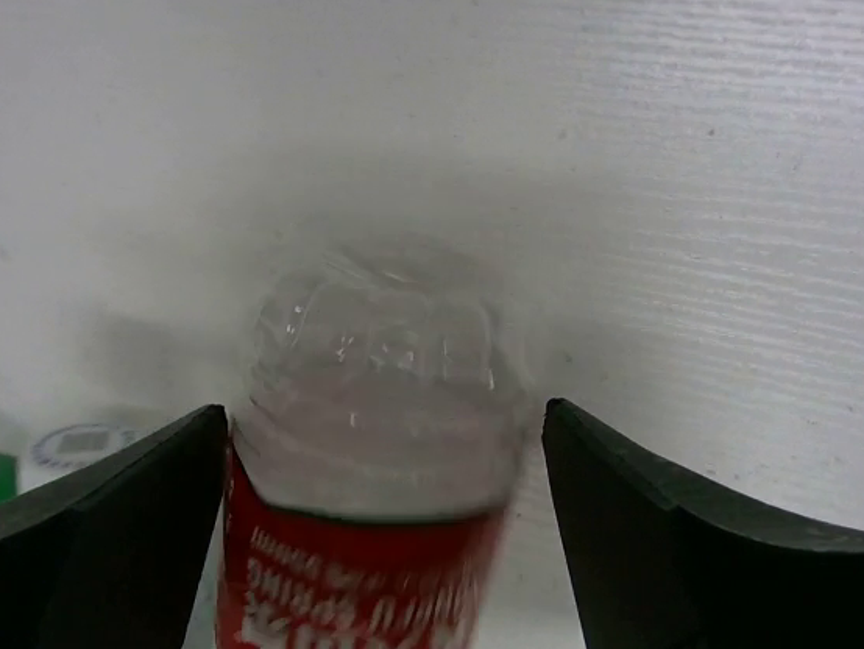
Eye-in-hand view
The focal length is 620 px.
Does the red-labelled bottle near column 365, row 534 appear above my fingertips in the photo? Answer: No.
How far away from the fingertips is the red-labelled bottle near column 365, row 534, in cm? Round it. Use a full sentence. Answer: The red-labelled bottle near column 365, row 534 lies roughly 4 cm from the fingertips.
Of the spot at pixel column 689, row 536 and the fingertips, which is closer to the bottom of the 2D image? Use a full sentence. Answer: The spot at pixel column 689, row 536 is nearer the bottom of the 2D image than the fingertips.
